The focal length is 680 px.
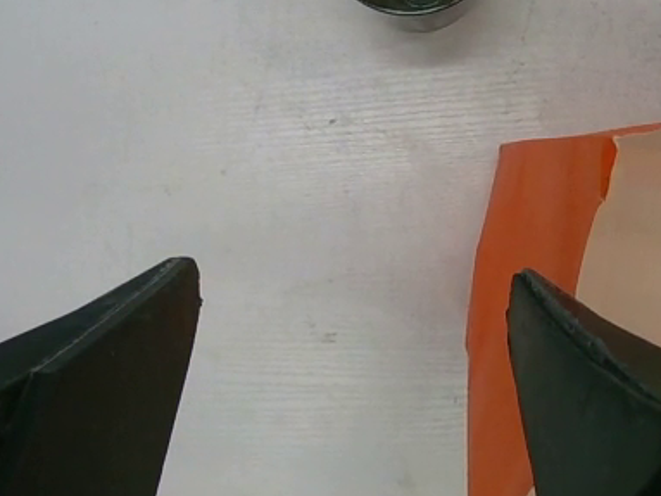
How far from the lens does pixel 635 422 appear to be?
0.246 feet

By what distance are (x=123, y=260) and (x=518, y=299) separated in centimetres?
34.8

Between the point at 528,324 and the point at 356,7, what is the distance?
1.039 feet

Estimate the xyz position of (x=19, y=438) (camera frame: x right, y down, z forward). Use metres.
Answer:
(-0.035, 0.021, 0.081)

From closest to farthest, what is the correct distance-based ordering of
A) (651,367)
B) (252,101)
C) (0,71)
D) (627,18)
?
(651,367)
(627,18)
(252,101)
(0,71)

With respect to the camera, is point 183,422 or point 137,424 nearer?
point 137,424

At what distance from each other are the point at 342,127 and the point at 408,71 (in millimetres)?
51

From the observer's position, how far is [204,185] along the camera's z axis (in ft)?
1.399

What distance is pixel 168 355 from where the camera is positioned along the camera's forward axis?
134 millimetres

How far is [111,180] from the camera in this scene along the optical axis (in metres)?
0.438

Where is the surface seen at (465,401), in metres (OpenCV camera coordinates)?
(0.080, 0.091, 0.406)

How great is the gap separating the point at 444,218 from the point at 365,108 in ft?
0.267

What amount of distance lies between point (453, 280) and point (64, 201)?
25.2 cm

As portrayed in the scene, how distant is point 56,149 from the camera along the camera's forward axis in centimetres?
44.4

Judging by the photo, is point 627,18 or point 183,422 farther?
point 183,422

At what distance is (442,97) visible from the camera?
39.4 centimetres

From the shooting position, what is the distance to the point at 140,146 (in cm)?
43.3

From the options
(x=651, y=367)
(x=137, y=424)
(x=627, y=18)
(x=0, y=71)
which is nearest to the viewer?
(x=651, y=367)

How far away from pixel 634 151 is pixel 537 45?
0.269 feet

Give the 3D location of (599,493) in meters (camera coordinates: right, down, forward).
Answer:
(0.035, 0.032, 0.087)

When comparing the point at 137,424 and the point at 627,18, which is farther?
the point at 627,18

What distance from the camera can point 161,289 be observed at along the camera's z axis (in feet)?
0.419

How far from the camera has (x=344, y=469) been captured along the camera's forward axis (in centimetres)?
42.3
